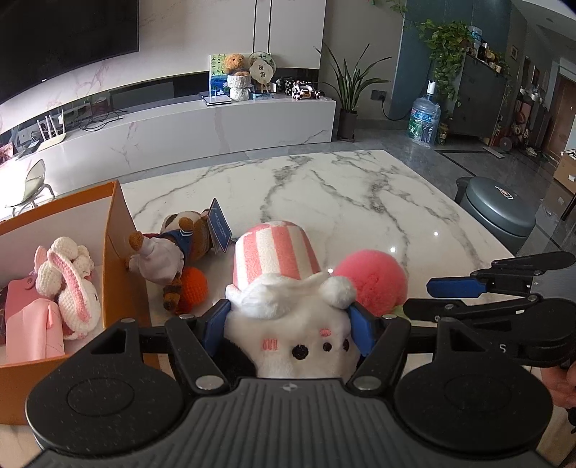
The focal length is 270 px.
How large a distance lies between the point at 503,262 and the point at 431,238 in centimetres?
24.1

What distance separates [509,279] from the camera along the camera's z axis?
15.2cm

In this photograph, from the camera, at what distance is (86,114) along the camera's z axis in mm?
1144

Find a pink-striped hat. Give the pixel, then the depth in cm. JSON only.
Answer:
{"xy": [275, 255], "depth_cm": 14.6}

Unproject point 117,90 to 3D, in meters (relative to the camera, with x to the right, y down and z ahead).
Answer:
(-1.044, -0.910, 1.196)

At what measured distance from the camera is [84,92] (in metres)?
1.06

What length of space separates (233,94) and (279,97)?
30.0 cm

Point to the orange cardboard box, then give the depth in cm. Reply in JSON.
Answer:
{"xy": [119, 252], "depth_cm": 21.0}

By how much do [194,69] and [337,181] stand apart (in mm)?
1396

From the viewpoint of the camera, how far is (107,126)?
1.13 meters

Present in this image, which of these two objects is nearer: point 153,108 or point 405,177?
point 405,177

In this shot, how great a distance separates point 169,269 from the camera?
226mm

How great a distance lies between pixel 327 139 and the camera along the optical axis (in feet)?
5.76

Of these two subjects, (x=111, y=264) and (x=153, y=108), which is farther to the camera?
(x=153, y=108)

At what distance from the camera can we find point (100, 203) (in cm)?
25.6

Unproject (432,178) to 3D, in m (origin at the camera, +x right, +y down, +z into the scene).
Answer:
(0.945, -0.414, 1.567)

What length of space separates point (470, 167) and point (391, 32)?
1.31 m

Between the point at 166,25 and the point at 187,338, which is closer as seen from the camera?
the point at 187,338

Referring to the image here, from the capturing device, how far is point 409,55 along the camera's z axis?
1774 mm
